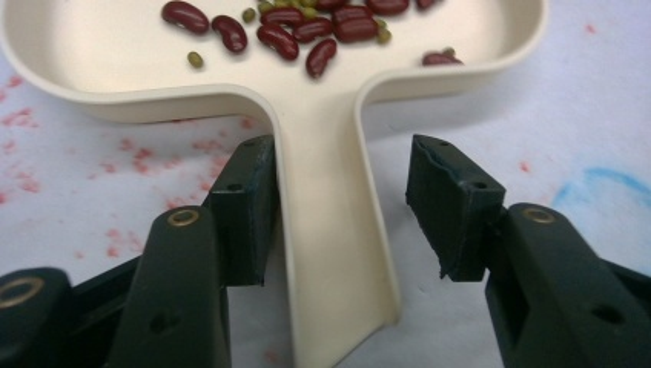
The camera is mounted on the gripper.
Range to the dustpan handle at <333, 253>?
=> roughly 10.4 cm
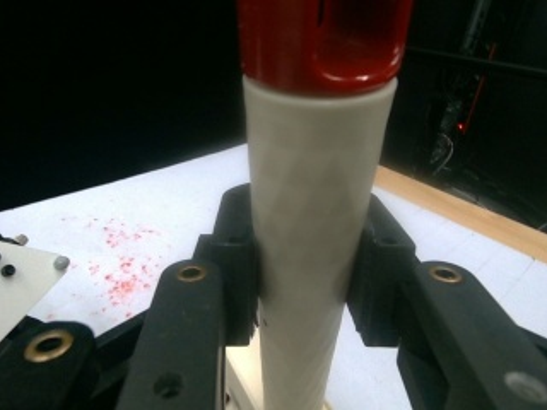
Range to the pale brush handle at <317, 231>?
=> roughly 7.2 cm
